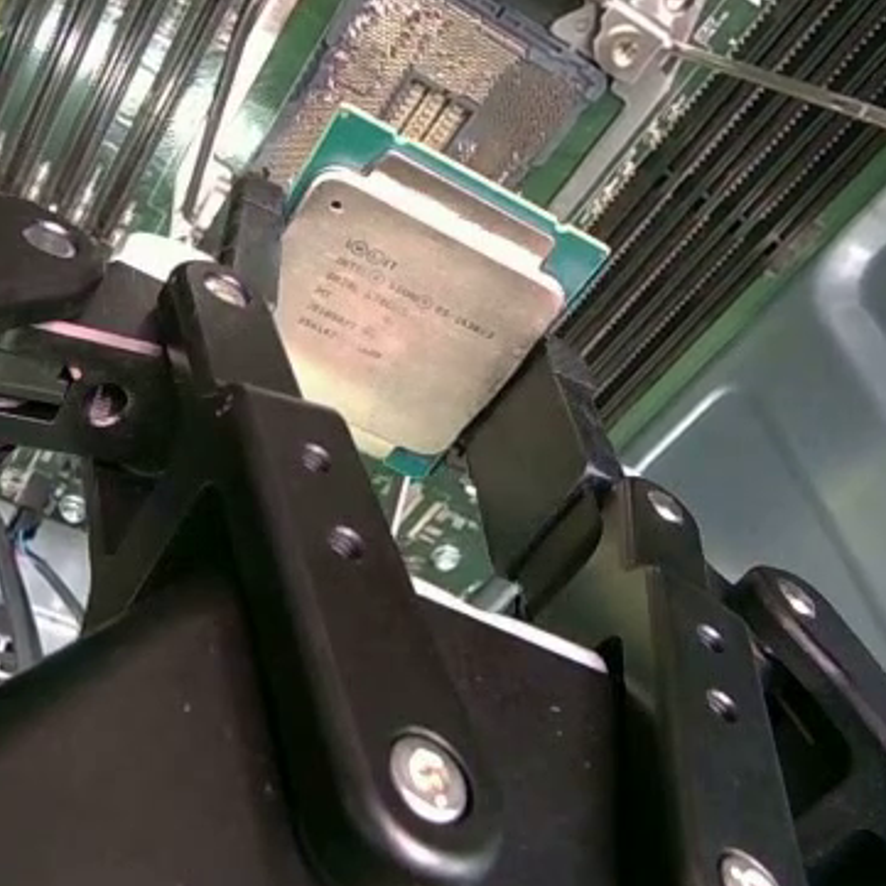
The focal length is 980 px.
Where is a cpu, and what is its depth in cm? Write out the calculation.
Position in the image: (418, 295)
Endpoints: (283, 231), (517, 365)
Size in the image = sqrt((517 - 283)**2 + (365 - 231)**2) = 270 px
Actual size ~ 4.2 cm
Distance from the camera = focal length * actual size / size in the image = 980 * 4.2 / 270 = 15.2 cm
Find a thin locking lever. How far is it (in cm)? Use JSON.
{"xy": [825, 104], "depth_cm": 14.1}
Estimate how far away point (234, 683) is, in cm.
7.0
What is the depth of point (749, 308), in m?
0.218
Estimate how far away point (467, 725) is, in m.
0.068
